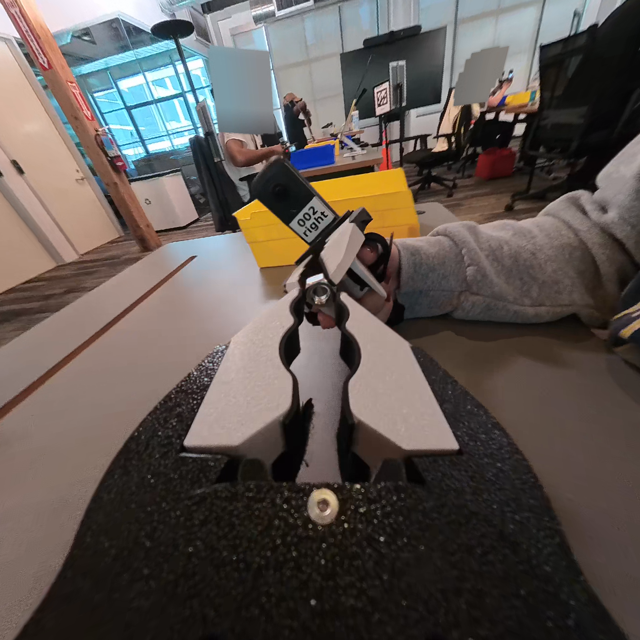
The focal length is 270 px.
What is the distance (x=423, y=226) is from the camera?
1.771ft

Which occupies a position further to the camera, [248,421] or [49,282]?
[49,282]

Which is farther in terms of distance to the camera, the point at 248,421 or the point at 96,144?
the point at 96,144

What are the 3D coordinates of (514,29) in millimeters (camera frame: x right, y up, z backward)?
(3343, 5002, -4624)

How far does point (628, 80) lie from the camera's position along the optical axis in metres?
1.58

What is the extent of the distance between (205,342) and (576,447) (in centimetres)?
35.0

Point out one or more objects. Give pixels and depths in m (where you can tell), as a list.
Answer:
- grey sleeve (502,270): 0.265 m
- silver hex nut (320,294): 0.147 m
- grey table (519,398): 0.203 m
- yellow bin (363,204)

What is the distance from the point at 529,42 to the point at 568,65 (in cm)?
471.1

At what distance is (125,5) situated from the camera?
10.800 feet

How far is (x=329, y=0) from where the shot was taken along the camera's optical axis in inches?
181.57

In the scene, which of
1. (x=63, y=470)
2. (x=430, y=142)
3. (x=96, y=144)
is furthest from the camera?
(x=430, y=142)

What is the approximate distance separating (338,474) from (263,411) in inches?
5.37

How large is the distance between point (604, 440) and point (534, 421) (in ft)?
0.12

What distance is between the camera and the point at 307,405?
9.07 inches

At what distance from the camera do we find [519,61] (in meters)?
4.79

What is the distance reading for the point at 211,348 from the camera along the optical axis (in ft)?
1.05

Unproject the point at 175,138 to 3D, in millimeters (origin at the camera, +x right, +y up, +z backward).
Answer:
(-2511, 3153, -4656)

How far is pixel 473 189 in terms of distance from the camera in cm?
316.4
